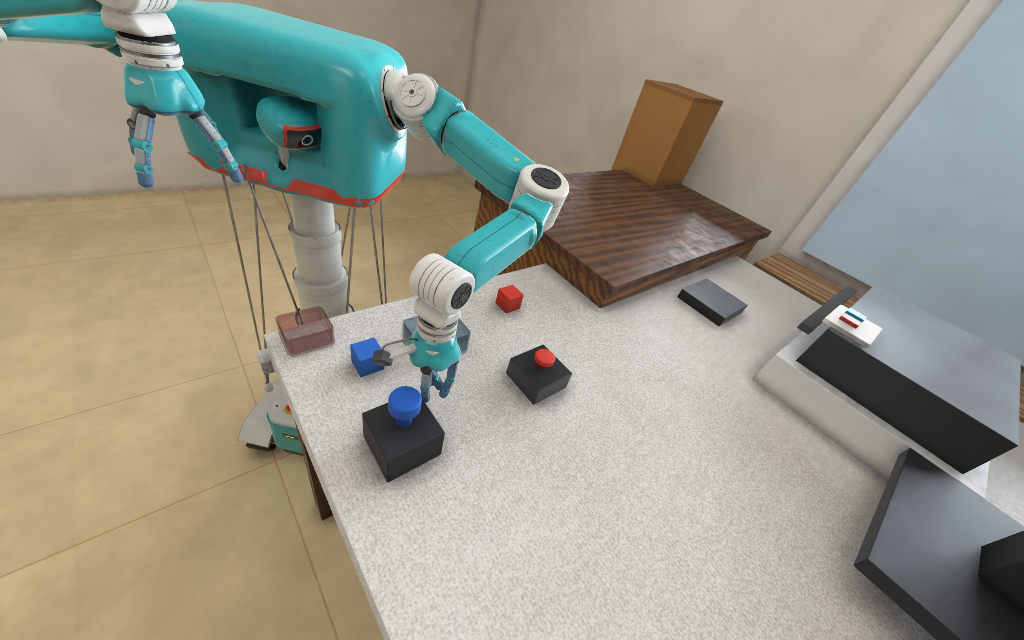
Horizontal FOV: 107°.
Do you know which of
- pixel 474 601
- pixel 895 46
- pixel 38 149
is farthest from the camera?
pixel 38 149

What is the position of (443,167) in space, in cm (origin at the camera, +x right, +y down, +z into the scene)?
(-63.8, -142.1, 357.4)

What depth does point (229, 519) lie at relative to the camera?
47.32 inches

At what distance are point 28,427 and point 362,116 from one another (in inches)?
63.44

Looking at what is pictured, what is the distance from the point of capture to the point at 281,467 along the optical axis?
1.35 meters

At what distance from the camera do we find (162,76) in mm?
485

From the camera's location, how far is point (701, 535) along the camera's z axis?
2.207ft

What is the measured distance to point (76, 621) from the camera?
969 millimetres

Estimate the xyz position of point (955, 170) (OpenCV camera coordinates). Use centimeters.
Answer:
(149.3, -50.3, 129.1)

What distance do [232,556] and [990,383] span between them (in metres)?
2.01

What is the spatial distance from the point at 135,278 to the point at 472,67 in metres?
2.73

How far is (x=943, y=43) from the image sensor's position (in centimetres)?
127.1

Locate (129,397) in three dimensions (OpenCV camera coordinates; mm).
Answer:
(-1415, 287, 1419)

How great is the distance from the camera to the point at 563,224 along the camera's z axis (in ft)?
4.19

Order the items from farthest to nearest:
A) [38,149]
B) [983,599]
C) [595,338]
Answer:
1. [38,149]
2. [595,338]
3. [983,599]

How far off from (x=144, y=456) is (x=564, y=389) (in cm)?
144.3

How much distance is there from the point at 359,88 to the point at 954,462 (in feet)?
4.56

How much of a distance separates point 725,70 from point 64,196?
361.5 centimetres

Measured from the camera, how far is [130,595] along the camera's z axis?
102.6 cm

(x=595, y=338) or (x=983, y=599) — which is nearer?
(x=983, y=599)

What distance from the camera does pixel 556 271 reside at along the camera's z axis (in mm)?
1232

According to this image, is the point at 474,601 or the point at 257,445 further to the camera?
the point at 257,445

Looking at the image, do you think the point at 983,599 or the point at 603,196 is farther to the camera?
the point at 603,196
